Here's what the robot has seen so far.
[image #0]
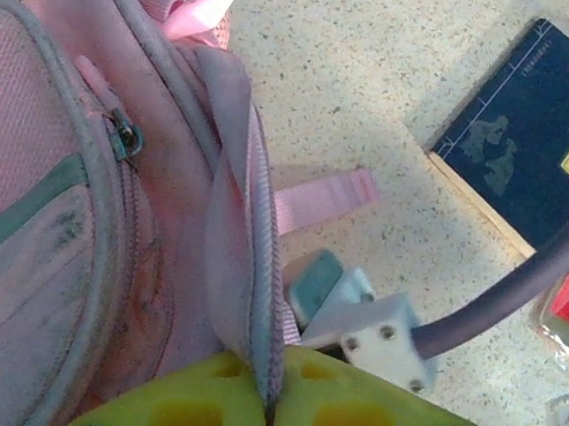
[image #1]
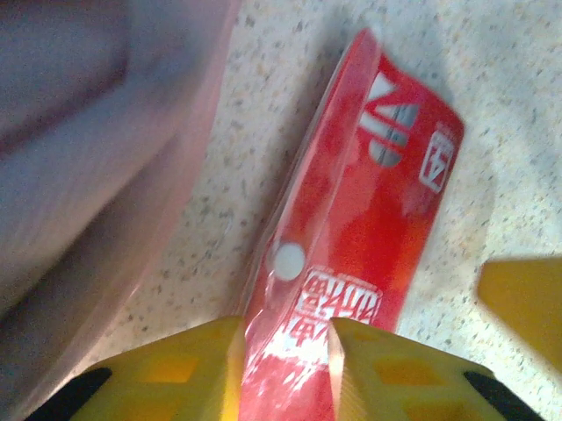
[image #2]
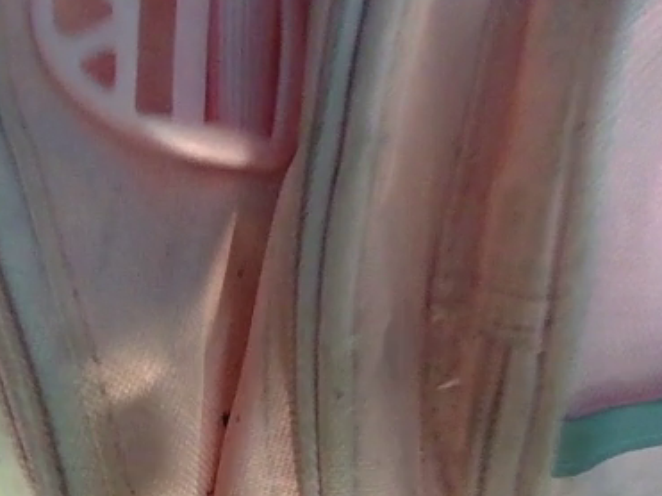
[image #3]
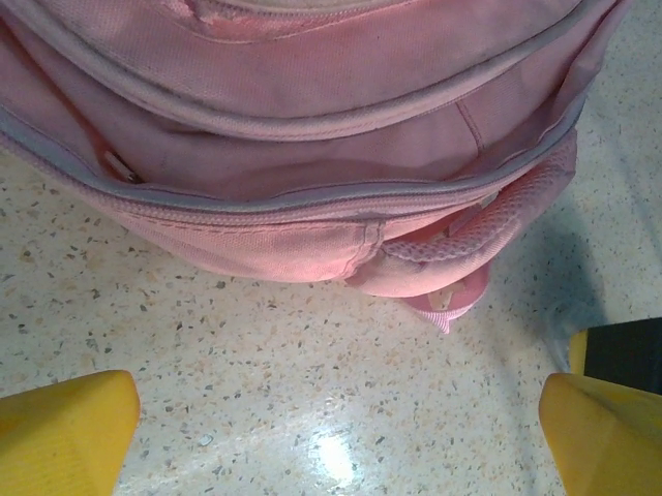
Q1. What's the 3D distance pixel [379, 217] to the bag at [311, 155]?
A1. About 3 cm apart.

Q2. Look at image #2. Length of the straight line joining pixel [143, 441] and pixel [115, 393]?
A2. Roughly 1 cm in a straight line.

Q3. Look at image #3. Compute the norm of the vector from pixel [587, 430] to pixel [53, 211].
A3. ~17 cm

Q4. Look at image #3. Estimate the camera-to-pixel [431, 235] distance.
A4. Estimated at 15 cm.

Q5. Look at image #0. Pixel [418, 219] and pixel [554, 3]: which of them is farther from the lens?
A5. Probably pixel [554, 3].

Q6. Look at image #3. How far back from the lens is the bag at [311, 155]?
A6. Estimated at 14 cm.

